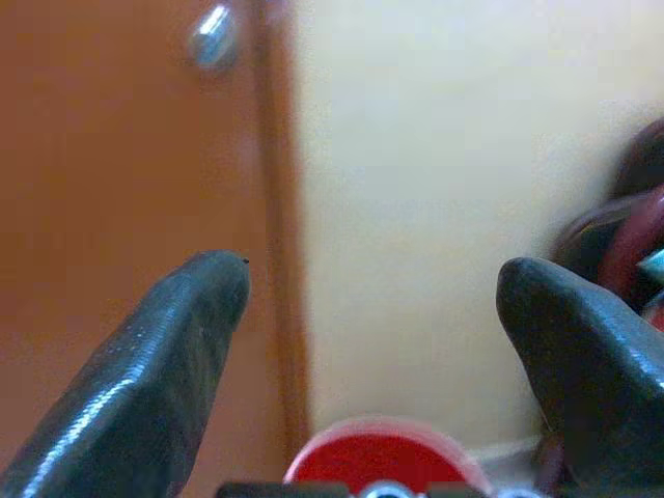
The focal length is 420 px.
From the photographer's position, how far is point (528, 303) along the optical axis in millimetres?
91

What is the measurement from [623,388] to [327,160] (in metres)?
0.57

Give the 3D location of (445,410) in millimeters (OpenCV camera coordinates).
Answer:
(227, 329, 867)

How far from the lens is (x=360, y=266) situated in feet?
2.26

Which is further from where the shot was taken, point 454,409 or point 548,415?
point 454,409

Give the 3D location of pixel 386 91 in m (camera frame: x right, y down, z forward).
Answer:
(0.070, -0.219, 0.578)

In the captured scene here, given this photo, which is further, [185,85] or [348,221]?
[348,221]

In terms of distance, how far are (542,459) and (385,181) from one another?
0.69 meters

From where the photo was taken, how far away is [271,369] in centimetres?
74.5

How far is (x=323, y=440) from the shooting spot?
29.40 inches

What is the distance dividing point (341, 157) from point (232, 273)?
53.1 cm

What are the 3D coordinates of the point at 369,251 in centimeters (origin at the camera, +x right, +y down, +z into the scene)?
(5.5, 0.1, 68.0)

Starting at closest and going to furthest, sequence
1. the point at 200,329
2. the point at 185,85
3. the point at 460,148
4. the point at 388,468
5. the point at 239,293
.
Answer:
1. the point at 200,329
2. the point at 239,293
3. the point at 185,85
4. the point at 460,148
5. the point at 388,468

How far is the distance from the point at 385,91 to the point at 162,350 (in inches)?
22.56

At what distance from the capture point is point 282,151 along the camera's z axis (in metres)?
0.58

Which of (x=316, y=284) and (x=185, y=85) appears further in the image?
(x=316, y=284)

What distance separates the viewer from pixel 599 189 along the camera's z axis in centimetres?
72.8

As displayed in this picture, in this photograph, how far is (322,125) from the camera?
0.58m

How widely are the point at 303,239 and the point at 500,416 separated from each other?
60.5cm

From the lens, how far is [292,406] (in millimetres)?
789

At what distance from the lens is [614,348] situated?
0.07 metres

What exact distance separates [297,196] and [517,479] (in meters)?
0.82

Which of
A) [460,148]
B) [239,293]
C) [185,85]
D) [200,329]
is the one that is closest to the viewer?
[200,329]
